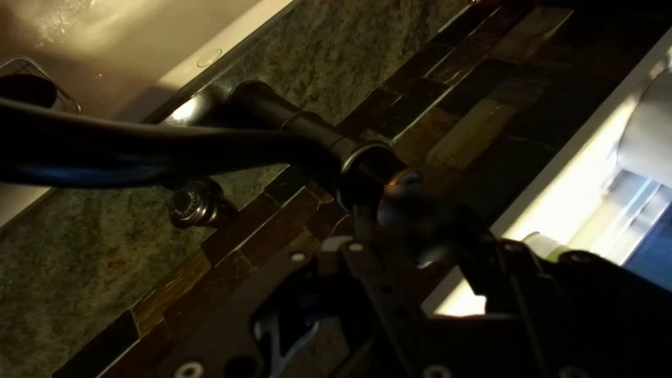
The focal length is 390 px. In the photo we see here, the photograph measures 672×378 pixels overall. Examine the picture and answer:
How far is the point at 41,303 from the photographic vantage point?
370 millimetres

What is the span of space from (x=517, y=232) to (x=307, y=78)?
0.278 m

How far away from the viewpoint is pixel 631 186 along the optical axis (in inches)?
14.53

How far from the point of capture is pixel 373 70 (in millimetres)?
490

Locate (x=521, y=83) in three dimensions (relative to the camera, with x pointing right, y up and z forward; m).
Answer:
(0.190, 0.112, 0.400)

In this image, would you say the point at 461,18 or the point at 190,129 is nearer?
the point at 190,129

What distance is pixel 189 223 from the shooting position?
277mm

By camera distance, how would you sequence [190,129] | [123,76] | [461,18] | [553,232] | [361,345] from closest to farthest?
[361,345]
[190,129]
[553,232]
[123,76]
[461,18]

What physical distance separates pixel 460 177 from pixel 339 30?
8.69 inches

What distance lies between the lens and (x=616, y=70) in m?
0.357

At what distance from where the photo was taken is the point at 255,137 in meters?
0.211

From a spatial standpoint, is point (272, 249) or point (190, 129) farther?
point (272, 249)

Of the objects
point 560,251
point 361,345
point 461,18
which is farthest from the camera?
point 461,18

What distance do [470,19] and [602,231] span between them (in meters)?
0.319

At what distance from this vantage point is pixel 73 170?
11.0cm

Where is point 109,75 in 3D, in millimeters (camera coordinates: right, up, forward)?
(-258, 129, 433)

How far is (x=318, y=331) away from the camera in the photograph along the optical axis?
317 millimetres

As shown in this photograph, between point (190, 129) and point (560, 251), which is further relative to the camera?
point (560, 251)

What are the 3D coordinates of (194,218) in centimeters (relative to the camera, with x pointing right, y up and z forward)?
(-10.4, -2.0, 27.6)

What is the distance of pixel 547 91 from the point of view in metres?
0.378

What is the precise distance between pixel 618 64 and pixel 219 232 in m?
0.443

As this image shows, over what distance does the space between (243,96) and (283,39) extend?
76 millimetres

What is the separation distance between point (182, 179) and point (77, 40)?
0.452 m
